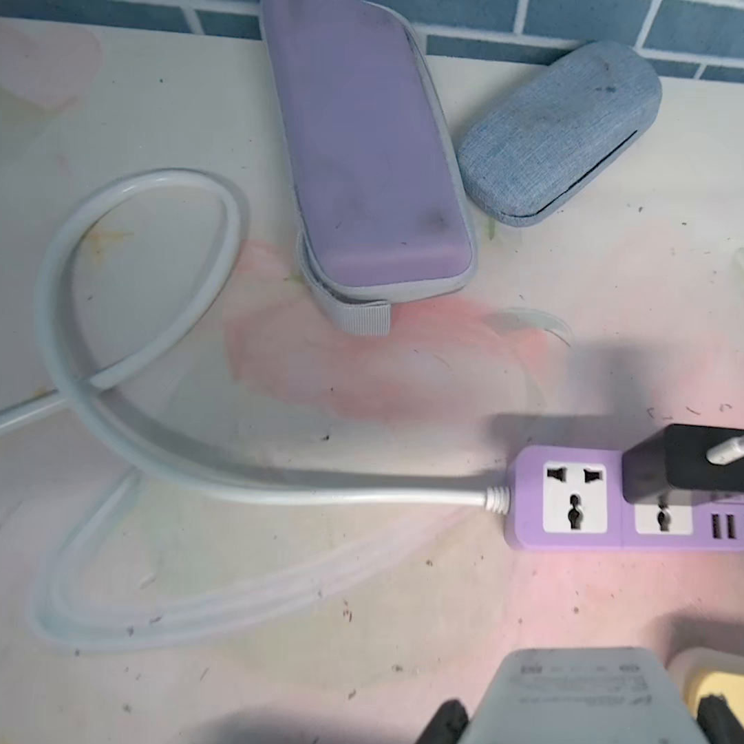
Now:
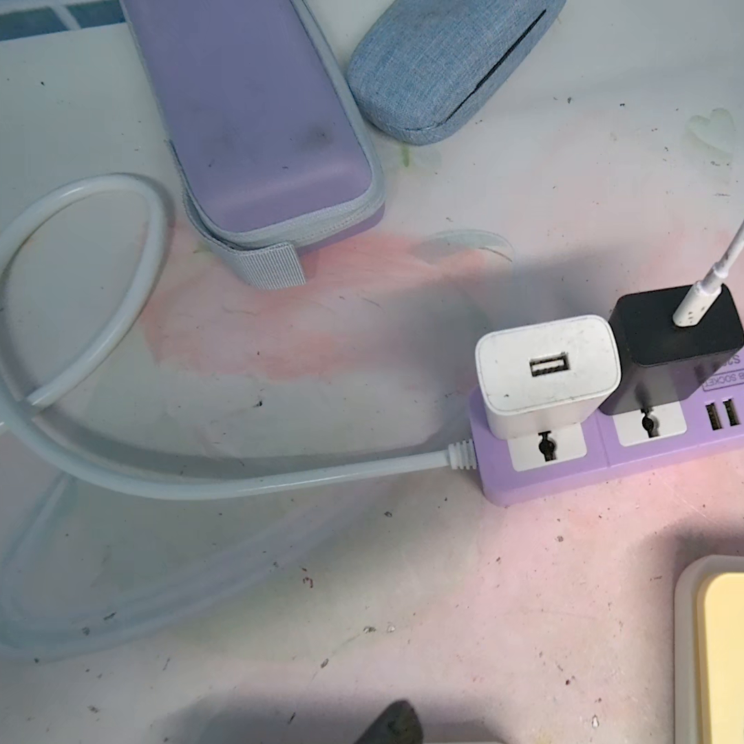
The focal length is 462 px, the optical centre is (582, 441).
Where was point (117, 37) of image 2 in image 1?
[239, 52]
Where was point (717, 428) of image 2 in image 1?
[717, 537]
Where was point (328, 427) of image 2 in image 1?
[387, 472]
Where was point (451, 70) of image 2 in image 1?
[551, 171]
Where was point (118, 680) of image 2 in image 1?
[155, 683]
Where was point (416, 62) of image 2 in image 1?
[522, 157]
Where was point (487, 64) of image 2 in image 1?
[580, 169]
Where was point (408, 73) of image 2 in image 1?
[514, 165]
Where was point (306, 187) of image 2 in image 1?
[415, 258]
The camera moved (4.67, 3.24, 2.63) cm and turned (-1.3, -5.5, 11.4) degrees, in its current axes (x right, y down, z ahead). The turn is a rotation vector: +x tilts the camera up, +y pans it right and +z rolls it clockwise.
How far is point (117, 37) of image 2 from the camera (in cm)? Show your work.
Match in image 1: (239, 52)
Lens distortion: small, but non-square pixels can throw off triangulation
Depth ≈ 24.4 cm
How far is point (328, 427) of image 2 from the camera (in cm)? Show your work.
Match in image 1: (387, 472)
Lens distortion: small
Without the rotation = (387, 472) rotated by (1.3, 5.5, -11.4) degrees = (446, 493)
Parallax in x = 446 - 328 = 118 px
Pixels from centre = 446 - 582 = -136 px
Depth = (focal length · move right - pixels from centre · move ahead) / parallax = (462 · 4.67 - (-136) · 2.63) / 118 = (2157.54 - (-357.68)) / 118 = 2515.22 / 118 = 21.3 cm
